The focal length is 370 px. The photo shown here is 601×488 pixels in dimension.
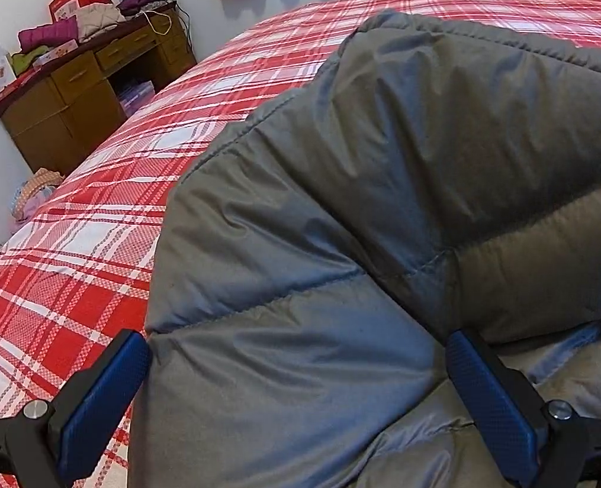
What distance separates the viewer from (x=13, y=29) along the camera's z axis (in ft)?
4.181

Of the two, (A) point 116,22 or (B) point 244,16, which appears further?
(B) point 244,16

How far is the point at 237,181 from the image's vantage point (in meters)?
0.115

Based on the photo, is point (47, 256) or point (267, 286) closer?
point (267, 286)

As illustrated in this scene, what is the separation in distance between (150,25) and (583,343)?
85.01 inches

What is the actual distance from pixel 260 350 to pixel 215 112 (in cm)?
36.2

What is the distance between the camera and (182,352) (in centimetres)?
10.6

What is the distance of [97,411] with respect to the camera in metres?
0.075

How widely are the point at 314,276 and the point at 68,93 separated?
1610 millimetres

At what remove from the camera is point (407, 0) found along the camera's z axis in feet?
2.365

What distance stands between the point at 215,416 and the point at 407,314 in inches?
2.58

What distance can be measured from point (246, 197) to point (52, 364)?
0.179 m

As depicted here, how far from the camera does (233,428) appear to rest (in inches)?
3.66

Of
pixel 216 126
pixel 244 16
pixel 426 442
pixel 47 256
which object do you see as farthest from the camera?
pixel 244 16

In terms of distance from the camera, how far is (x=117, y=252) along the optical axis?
0.250 metres

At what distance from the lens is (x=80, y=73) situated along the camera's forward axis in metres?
1.260

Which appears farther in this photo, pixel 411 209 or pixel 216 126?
pixel 216 126

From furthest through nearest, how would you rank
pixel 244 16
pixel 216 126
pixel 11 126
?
pixel 244 16 > pixel 11 126 > pixel 216 126

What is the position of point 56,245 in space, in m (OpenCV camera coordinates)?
(-0.227, 0.004, 0.287)

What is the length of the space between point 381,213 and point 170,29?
2.216 metres

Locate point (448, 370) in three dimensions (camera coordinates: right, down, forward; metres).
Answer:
(0.047, 0.040, 0.105)

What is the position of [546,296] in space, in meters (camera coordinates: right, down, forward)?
(0.072, 0.016, 0.089)

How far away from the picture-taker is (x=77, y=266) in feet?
0.823
